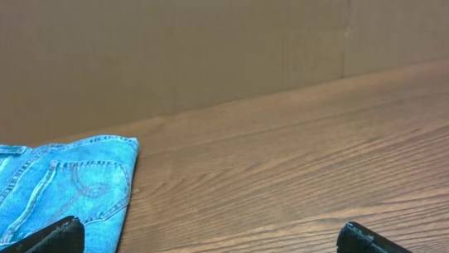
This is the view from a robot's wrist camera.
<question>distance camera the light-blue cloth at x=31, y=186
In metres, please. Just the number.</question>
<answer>0.368</answer>
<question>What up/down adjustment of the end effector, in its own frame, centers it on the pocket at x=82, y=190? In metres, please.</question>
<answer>0.149 down</answer>
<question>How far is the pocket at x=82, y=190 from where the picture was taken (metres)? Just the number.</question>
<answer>0.357</answer>
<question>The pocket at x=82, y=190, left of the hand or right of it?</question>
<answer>left</answer>
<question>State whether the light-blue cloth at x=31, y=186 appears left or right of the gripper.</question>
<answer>left</answer>
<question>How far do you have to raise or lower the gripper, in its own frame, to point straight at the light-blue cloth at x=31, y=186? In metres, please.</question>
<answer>0.151 down</answer>
